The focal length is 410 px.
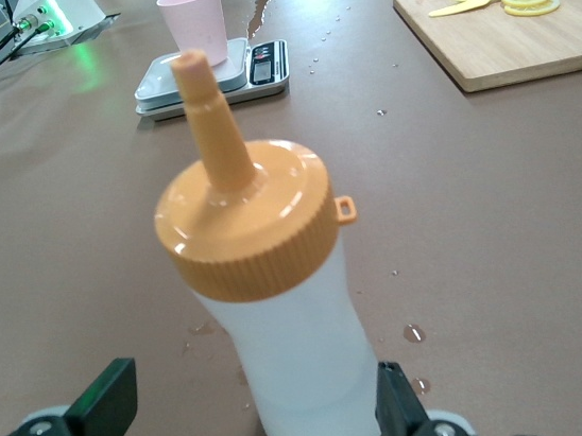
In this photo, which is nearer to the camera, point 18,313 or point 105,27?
point 18,313

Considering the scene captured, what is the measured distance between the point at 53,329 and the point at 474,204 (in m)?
0.335

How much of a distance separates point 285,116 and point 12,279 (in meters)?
0.319

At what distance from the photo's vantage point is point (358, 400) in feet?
0.578

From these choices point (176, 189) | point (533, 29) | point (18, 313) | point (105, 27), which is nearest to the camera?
point (176, 189)

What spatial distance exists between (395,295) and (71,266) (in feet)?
0.908

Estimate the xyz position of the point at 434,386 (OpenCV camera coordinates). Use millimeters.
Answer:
(78, 92, 222)

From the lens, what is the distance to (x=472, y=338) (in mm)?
237

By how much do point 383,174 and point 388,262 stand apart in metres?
0.101

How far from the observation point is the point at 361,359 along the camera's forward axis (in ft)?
0.552

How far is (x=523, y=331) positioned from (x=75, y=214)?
0.404 m

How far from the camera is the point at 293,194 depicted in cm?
10.9

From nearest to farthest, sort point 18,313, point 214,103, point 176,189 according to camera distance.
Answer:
1. point 214,103
2. point 176,189
3. point 18,313

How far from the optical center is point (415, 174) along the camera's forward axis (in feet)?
1.160

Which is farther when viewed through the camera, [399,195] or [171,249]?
[399,195]

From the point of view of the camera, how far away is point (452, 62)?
1.481 ft

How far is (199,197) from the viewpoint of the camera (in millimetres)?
111

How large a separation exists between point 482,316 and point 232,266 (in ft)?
0.653

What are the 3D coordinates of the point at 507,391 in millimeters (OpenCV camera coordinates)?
(113, 91, 213)

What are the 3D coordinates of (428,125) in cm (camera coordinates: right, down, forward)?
(13.4, -9.0, 40.2)

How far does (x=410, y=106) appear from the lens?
43.4 cm

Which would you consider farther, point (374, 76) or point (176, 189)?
point (374, 76)

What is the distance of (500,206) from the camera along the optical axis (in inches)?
12.09
